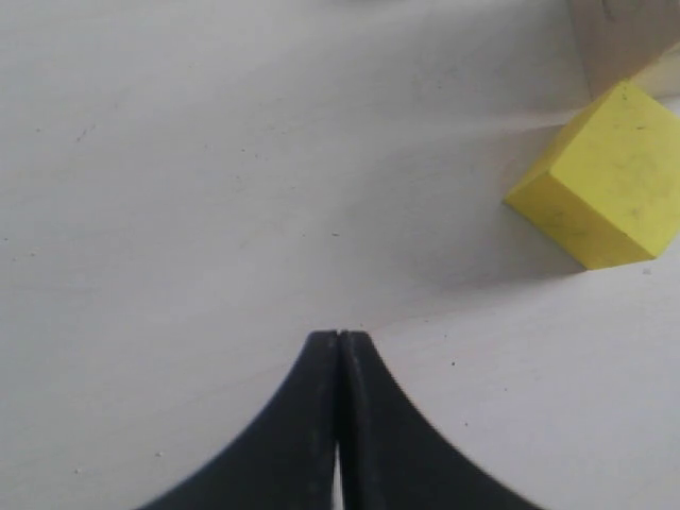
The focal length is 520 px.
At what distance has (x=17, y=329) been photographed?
276 millimetres

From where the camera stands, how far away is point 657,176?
0.235 meters

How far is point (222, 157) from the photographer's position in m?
0.295

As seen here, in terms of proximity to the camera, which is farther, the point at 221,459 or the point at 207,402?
the point at 207,402

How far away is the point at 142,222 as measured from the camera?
0.943ft

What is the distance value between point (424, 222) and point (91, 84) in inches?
8.05

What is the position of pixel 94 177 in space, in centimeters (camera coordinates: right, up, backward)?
(-13.5, 3.0, -29.1)

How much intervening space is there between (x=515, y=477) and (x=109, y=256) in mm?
242

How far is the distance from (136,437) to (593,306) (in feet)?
0.820

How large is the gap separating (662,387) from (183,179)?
282mm

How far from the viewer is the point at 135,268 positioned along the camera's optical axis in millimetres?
283

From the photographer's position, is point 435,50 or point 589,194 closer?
point 589,194

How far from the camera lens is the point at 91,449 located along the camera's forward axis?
0.266 metres

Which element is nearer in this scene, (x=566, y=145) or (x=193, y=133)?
(x=566, y=145)

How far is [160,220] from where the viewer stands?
0.288 meters

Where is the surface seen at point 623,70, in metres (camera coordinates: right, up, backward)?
(0.144, 0.081, -0.267)

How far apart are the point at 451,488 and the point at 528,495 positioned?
245mm

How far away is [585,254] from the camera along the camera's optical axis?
0.901ft

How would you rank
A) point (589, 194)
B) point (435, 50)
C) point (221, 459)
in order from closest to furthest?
point (221, 459) < point (589, 194) < point (435, 50)

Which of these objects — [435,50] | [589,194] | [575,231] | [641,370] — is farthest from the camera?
[435,50]

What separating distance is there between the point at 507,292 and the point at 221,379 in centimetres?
16.0

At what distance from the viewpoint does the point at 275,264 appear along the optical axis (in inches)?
11.23

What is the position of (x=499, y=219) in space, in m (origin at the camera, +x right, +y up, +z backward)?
(0.091, 0.007, -0.293)
